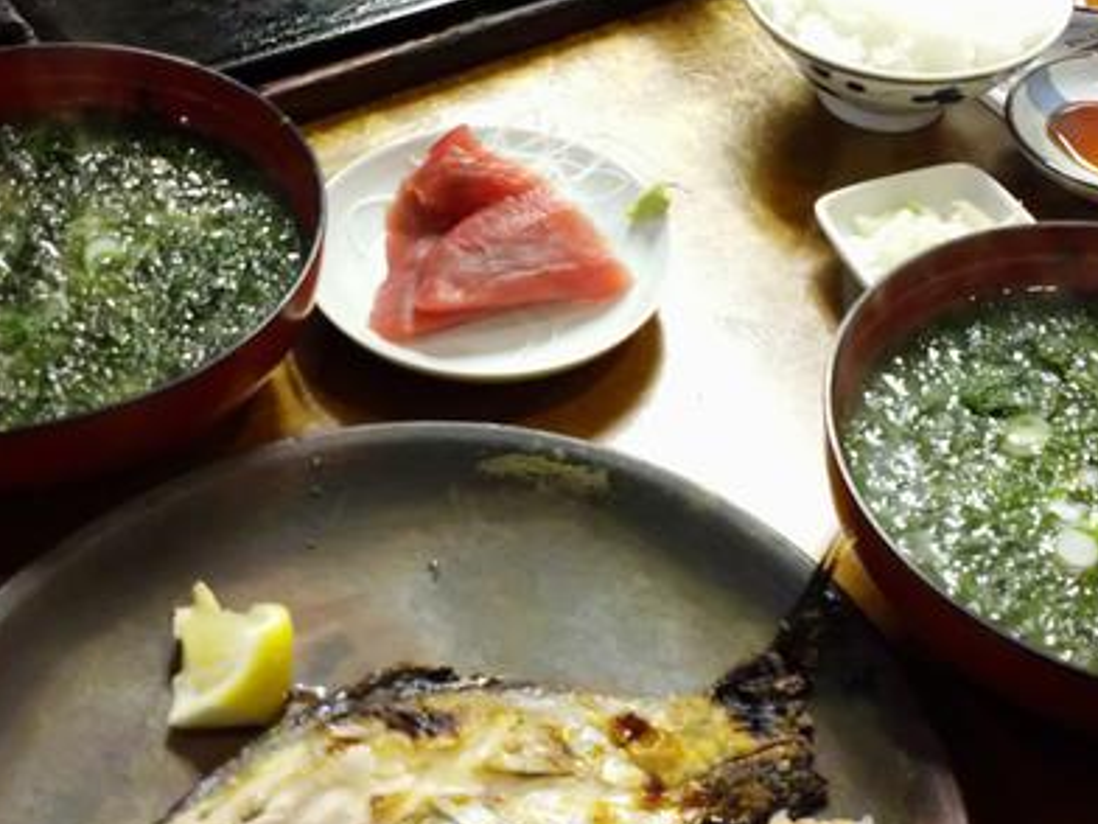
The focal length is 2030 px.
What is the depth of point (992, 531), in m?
0.489
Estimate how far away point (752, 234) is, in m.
0.614
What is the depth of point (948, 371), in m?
0.519
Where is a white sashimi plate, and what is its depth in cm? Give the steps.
Pixel: (516, 326)
Endpoints: (323, 262), (668, 264)
Apparent size = √((668 - 323)² + (264 - 262)²) = 345 px
Real size ≈ 9.8 cm
Distance = focal length · real size / apparent size = 2030 · 9.8 / 345 = 57.7 cm
